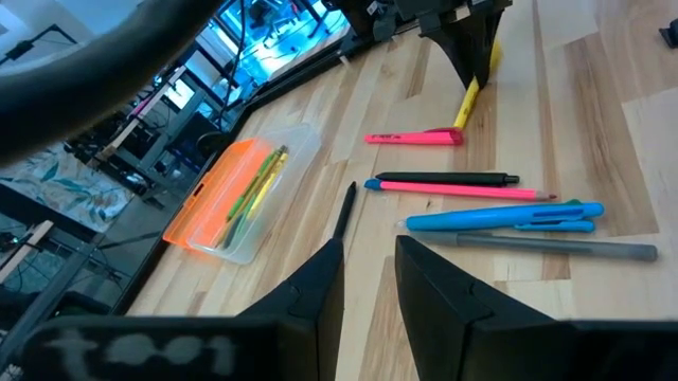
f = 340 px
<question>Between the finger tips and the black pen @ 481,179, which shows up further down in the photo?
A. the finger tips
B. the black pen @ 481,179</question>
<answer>A. the finger tips</answer>
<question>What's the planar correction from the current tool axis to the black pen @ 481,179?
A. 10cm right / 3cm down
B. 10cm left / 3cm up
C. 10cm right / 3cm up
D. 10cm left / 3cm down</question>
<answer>A. 10cm right / 3cm down</answer>
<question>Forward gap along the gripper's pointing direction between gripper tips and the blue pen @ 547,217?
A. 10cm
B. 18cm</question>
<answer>A. 10cm</answer>
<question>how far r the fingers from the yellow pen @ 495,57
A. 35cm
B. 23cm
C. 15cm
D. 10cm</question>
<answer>A. 35cm</answer>
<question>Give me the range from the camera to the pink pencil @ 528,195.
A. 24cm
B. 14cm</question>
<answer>A. 24cm</answer>
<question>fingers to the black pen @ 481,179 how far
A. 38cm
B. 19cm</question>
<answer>B. 19cm</answer>
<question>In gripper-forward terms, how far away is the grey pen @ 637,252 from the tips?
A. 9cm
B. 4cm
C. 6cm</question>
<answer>C. 6cm</answer>
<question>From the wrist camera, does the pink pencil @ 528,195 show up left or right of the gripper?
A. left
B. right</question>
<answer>B. right</answer>
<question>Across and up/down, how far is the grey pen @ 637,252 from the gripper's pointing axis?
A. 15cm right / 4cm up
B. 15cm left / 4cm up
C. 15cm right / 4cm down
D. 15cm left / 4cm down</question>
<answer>C. 15cm right / 4cm down</answer>
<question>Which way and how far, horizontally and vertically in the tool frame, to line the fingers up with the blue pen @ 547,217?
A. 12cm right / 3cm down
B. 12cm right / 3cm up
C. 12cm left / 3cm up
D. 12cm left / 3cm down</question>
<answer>A. 12cm right / 3cm down</answer>
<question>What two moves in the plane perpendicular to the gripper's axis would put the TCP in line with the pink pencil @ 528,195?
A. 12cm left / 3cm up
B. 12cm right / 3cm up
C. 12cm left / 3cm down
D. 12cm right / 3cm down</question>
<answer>D. 12cm right / 3cm down</answer>
